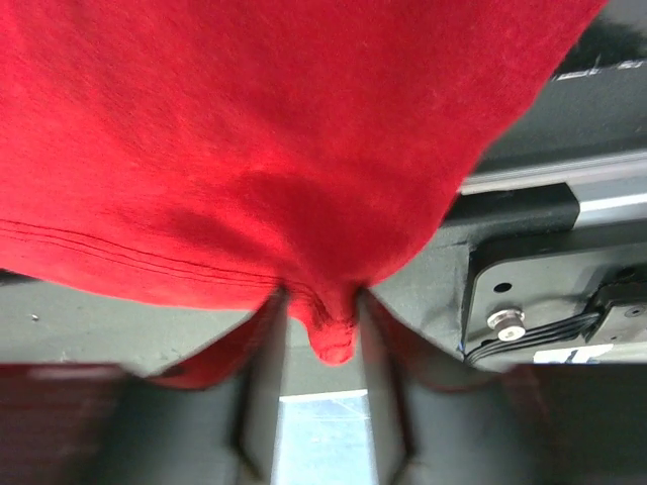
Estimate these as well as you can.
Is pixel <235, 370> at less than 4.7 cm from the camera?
no
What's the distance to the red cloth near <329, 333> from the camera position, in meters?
0.149 m
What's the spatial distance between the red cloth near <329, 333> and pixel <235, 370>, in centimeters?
7.6 cm
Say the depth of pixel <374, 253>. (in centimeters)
12.2 cm
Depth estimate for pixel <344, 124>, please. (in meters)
0.099 m
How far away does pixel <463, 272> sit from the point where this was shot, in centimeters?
14.3 cm
